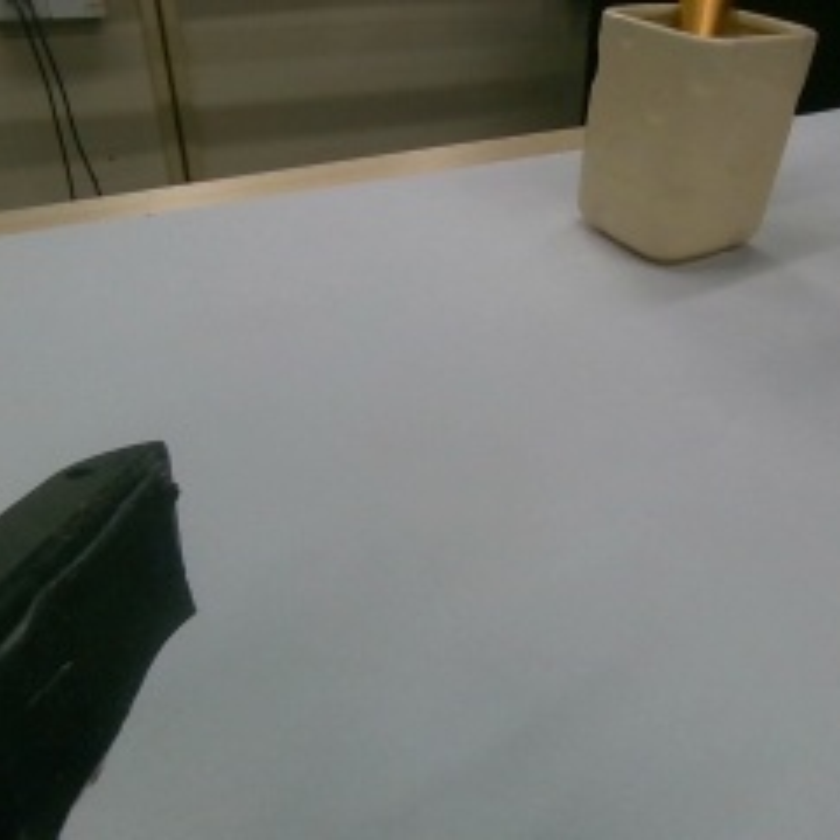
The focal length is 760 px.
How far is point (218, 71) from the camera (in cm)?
140.9
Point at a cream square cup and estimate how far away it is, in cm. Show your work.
Location: (691, 103)
Edges: (590, 120), (781, 148)
Apparent size = √((781 - 590)² + (148 - 120)²) = 193 px
Real size ≈ 9.4 cm
Depth = focal length × real size / apparent size = 760 × 9.4 / 193 = 37.0 cm
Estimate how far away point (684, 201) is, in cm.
36.6
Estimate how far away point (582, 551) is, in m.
0.231
